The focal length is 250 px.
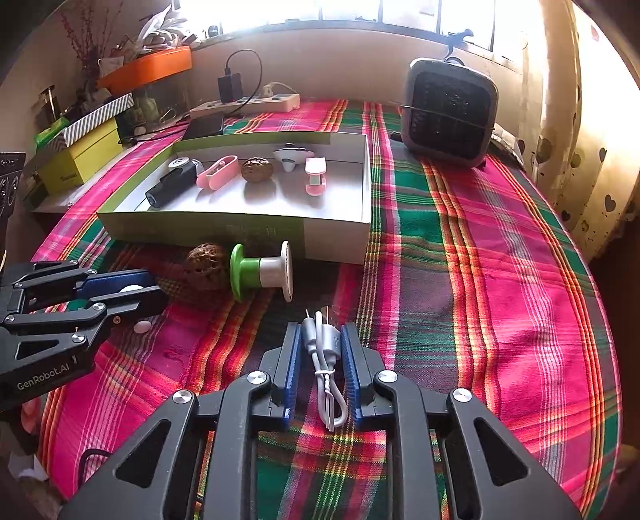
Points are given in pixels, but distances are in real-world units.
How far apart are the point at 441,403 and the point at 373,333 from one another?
0.211ft

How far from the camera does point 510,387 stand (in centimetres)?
9.8

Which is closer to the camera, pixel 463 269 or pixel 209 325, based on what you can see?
pixel 209 325

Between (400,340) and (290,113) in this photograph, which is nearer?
(400,340)

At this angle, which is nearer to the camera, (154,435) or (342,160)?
(154,435)

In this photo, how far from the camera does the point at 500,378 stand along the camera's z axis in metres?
0.103

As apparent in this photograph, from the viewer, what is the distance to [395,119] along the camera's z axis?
15.37 inches

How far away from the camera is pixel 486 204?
0.211m

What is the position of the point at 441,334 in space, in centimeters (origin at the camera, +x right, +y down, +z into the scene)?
(7.1, 3.8, 12.6)

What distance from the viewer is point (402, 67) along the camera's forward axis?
1.322 feet

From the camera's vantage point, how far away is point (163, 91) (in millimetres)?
421

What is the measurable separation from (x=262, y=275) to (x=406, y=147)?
0.280 metres

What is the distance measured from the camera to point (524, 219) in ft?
0.654

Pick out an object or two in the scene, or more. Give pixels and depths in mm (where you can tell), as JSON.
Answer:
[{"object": "box", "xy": [336, 244], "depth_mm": 146}, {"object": "coiled white USB cable", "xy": [324, 352]}]

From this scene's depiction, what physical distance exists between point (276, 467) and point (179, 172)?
0.853 ft

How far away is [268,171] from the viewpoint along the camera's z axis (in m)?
0.212

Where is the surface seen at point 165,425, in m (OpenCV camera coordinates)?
(-0.046, 0.047, 0.052)

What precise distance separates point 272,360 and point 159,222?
0.137m
